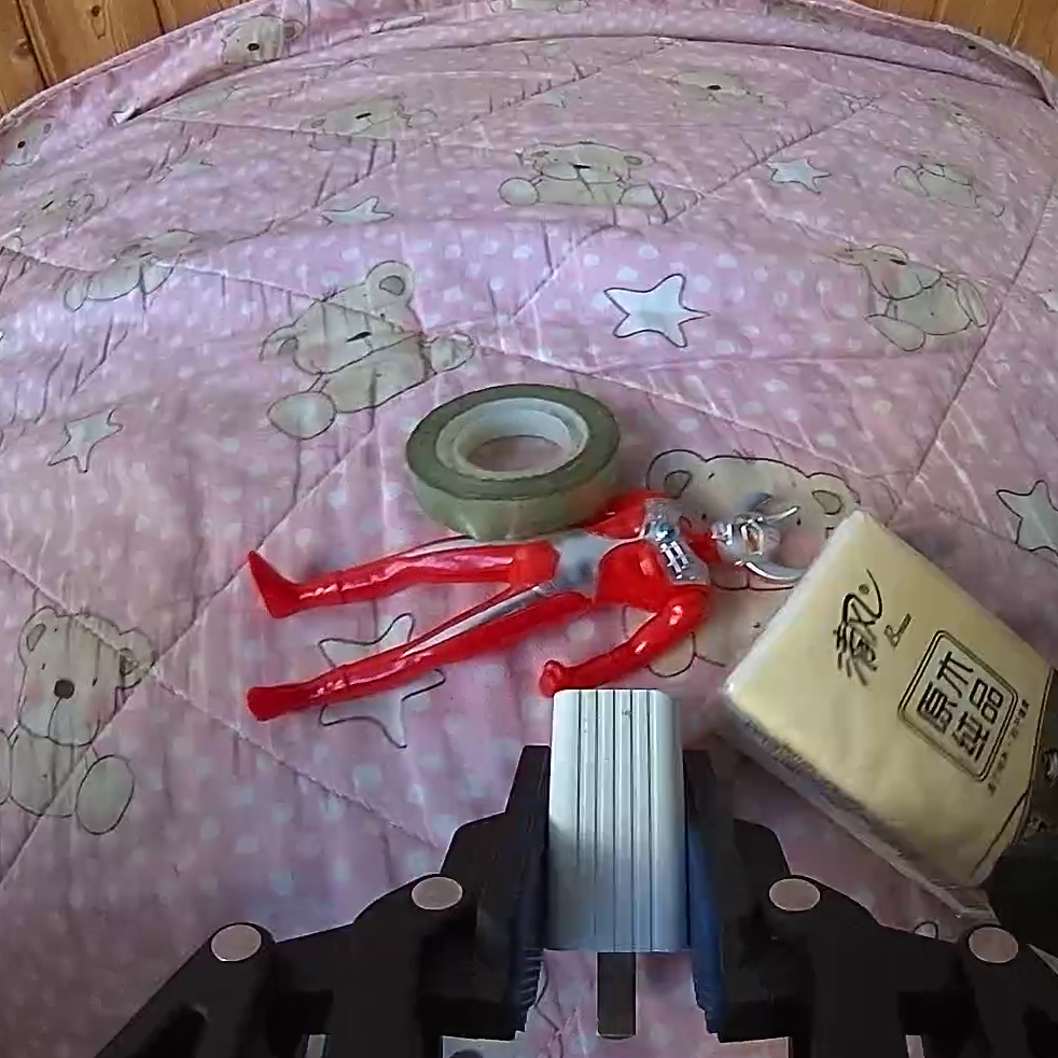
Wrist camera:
Prompt: distance the grey-green tape roll at (490, 505) and the pink bear-print quilt at (843, 258)
Response: approximately 0.161 m

Prompt: What's the grey-green tape roll at (490, 505)'s width?
Response: approximately 0.046 m

